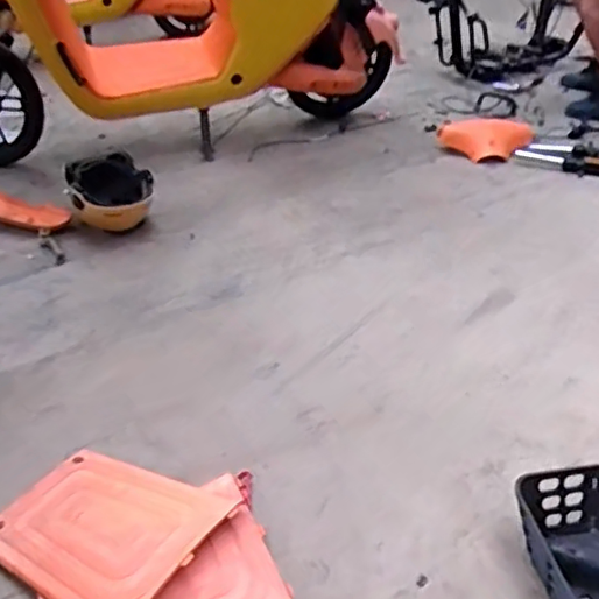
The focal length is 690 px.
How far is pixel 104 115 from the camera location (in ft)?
7.21

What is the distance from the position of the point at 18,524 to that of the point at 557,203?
5.371 ft

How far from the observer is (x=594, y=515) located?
110.6 centimetres

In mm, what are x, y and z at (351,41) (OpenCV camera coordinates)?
(159, -797, 2161)

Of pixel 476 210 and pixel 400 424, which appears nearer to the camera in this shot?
pixel 400 424

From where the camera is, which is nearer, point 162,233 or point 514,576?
point 514,576

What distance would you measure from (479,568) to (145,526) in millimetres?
517

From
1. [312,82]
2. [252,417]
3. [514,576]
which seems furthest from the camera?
[312,82]

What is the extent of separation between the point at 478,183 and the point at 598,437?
99.7cm

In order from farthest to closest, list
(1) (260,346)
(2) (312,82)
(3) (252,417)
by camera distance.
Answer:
(2) (312,82) → (1) (260,346) → (3) (252,417)

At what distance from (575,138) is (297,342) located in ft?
4.50

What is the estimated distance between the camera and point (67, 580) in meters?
0.98

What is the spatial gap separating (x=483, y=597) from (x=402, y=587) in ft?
0.39

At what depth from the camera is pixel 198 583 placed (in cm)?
99.1

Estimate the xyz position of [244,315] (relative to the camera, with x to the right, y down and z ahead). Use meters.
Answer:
(-0.125, 0.036, 1.555)

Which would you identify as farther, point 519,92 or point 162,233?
point 519,92

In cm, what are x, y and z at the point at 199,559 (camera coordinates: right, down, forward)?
(-14.7, 38.5, 101.0)

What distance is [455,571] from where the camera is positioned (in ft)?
3.49

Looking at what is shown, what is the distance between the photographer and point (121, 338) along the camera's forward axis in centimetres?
148.6

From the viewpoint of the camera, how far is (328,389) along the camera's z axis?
138.9cm

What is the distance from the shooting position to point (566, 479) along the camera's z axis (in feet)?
3.56

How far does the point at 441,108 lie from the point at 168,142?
1029mm

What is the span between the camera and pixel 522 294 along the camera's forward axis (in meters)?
1.65
